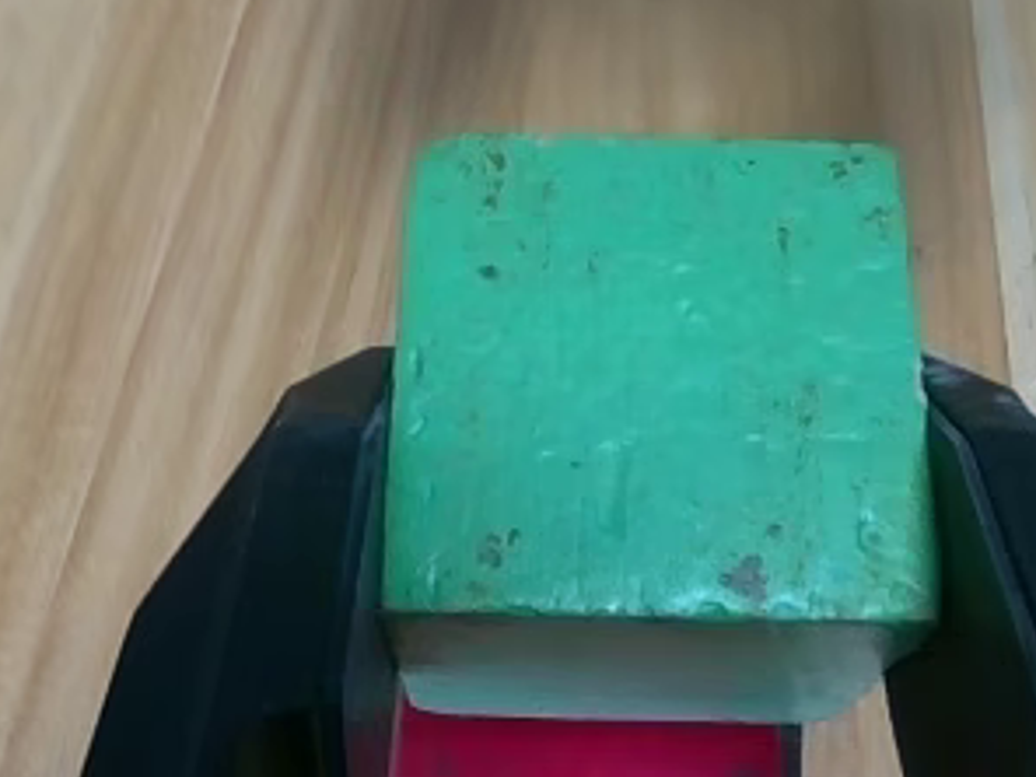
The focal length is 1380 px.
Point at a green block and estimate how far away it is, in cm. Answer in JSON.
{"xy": [663, 488], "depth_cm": 9.5}
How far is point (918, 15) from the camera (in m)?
0.26
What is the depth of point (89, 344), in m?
0.22
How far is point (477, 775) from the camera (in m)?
0.14
